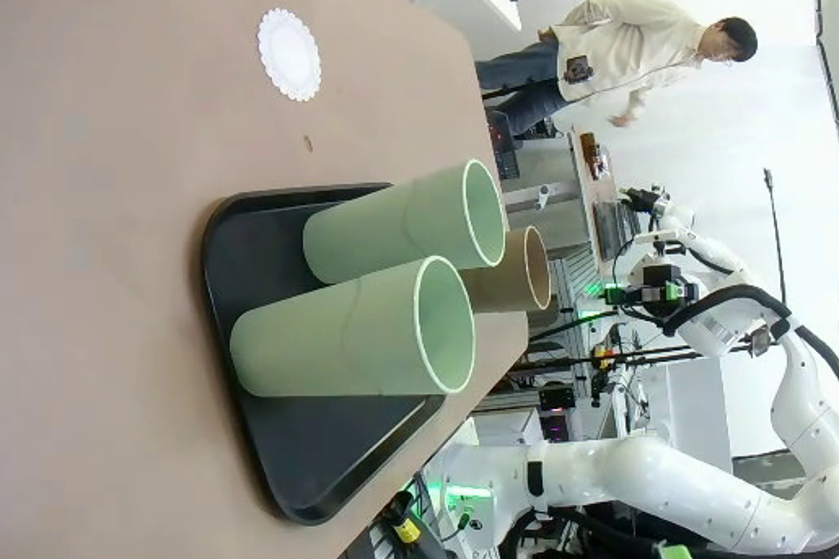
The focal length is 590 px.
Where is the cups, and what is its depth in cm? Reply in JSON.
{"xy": [385, 230], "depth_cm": 44.7}
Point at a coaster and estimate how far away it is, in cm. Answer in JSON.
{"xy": [290, 54], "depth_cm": 47.5}
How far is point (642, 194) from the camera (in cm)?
241.2
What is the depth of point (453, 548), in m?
0.949
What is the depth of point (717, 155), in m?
2.934
